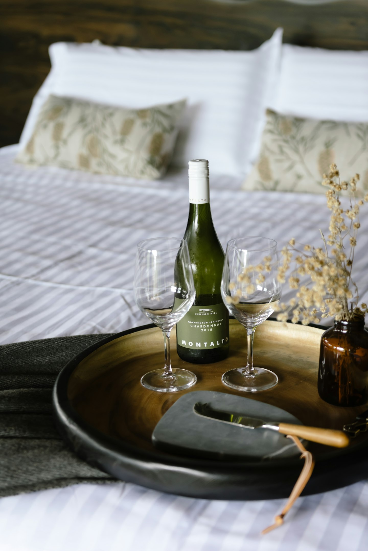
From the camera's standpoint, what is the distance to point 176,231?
1615mm

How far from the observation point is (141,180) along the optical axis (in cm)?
219

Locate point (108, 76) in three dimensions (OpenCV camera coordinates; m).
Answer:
(-0.33, -0.88, 2.41)

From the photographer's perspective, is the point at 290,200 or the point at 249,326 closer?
the point at 249,326

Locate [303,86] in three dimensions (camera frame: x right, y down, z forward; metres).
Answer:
(0.46, -0.73, 2.11)

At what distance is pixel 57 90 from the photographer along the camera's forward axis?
254 cm

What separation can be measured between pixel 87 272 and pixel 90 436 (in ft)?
2.53

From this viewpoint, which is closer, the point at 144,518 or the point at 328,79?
the point at 144,518

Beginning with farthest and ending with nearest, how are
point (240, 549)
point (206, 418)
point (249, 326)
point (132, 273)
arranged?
point (132, 273)
point (249, 326)
point (206, 418)
point (240, 549)

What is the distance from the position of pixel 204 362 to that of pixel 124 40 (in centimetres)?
225

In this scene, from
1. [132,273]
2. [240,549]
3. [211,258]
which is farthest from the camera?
[132,273]

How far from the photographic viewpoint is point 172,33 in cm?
259

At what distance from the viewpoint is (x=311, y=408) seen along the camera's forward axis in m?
0.74

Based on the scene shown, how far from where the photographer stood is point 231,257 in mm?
775

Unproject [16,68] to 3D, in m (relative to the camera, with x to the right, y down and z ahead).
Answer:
(-0.91, -1.13, 2.99)

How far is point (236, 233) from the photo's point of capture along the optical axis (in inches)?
62.4

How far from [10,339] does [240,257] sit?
1.78 feet

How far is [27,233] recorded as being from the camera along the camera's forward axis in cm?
166

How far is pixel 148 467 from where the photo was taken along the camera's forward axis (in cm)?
59

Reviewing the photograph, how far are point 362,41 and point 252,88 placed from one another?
1.62ft

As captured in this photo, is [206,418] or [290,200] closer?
[206,418]

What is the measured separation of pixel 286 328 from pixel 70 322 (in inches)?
17.7

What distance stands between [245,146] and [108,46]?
95 centimetres
